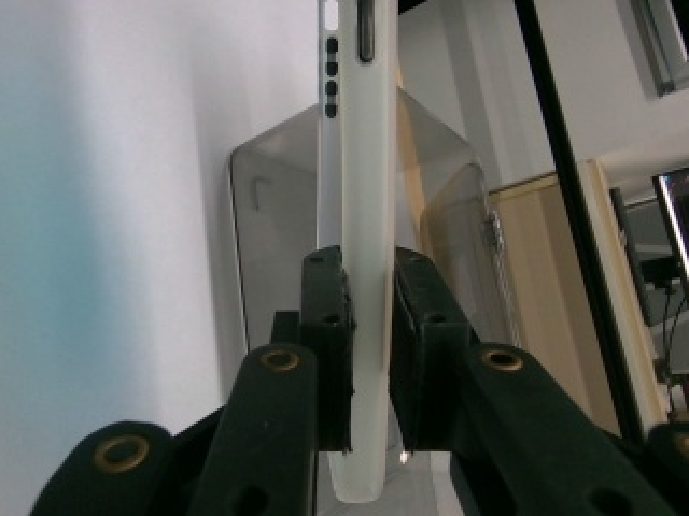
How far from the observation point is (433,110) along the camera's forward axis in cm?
154.2

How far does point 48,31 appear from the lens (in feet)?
0.640

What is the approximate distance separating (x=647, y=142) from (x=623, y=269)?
33.1cm

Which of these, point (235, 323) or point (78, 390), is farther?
point (235, 323)

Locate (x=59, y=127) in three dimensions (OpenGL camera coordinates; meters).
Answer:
(-0.120, 0.055, -0.190)

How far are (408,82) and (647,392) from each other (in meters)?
1.152

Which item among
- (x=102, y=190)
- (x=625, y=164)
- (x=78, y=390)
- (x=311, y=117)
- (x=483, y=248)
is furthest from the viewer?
(x=625, y=164)

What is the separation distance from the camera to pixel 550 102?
1.065m

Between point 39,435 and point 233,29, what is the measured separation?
260 mm

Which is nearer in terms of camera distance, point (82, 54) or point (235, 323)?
point (82, 54)

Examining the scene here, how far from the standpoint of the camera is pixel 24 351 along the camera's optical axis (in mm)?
161

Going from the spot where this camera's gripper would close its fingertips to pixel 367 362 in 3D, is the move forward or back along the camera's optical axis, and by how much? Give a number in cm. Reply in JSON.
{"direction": "back", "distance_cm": 2.5}

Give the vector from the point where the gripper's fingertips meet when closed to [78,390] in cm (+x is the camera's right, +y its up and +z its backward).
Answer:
(-10.5, -4.4, -6.1)

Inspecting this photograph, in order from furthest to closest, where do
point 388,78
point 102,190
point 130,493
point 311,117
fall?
point 311,117
point 102,190
point 388,78
point 130,493

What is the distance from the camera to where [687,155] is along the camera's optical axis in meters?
1.372

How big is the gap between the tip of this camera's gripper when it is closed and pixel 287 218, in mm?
134

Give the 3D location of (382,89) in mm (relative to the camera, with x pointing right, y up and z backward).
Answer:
(6, 26, -72)

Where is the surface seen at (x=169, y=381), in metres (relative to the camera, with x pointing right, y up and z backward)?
(-0.079, -0.056, -0.207)

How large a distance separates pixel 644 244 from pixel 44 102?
7.024 ft

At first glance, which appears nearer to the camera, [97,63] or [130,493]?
[130,493]

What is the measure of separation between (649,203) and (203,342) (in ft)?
6.850

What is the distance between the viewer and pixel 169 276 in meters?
0.220

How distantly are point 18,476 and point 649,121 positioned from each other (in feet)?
4.733

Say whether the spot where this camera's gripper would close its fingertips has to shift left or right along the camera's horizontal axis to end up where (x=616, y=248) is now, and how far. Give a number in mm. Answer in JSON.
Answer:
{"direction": "right", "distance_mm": 713}

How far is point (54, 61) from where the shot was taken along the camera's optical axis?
0.194 metres

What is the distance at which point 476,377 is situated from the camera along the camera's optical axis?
0.064 m

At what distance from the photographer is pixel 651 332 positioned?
1.451m
